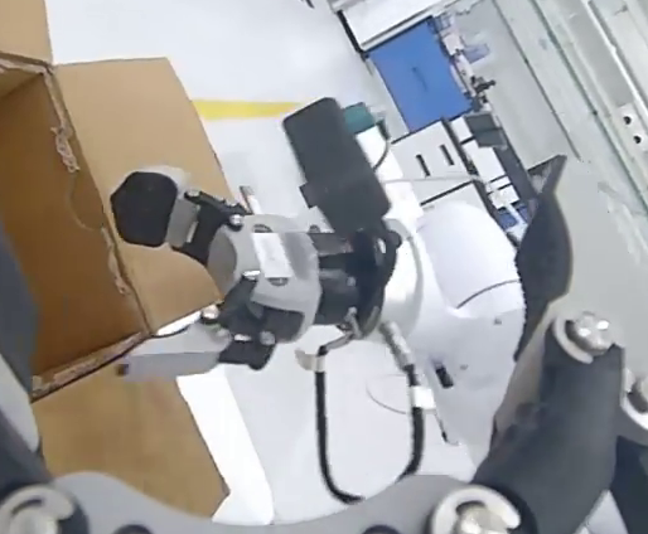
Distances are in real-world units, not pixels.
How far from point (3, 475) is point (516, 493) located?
0.192ft

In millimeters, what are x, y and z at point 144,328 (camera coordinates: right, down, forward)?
(-132, 45, 453)

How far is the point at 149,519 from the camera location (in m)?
0.068

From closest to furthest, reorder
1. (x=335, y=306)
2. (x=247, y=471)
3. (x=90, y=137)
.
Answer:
(x=335, y=306) < (x=90, y=137) < (x=247, y=471)

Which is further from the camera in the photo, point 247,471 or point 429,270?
point 247,471

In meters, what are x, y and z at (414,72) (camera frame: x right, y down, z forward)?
(0.997, -2.090, 6.398)

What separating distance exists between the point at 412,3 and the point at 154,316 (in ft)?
19.218

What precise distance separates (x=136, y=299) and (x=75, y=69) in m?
0.189

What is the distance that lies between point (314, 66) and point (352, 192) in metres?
4.722

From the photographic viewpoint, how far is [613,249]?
105 millimetres

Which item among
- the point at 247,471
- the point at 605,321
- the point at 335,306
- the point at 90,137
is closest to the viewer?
the point at 605,321

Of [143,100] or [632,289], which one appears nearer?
[632,289]

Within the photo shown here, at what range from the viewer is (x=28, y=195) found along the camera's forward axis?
45.4 centimetres

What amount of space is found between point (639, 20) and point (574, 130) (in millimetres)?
1342

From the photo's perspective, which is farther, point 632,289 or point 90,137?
point 90,137

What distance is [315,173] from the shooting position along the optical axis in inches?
10.97

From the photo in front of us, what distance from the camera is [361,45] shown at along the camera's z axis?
20.360 feet

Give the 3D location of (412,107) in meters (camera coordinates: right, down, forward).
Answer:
(0.987, -1.731, 6.534)

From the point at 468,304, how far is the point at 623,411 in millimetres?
304

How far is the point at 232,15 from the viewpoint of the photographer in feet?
11.168

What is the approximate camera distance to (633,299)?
0.099 metres

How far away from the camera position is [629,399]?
0.092 m

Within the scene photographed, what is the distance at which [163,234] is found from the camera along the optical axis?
1.242ft
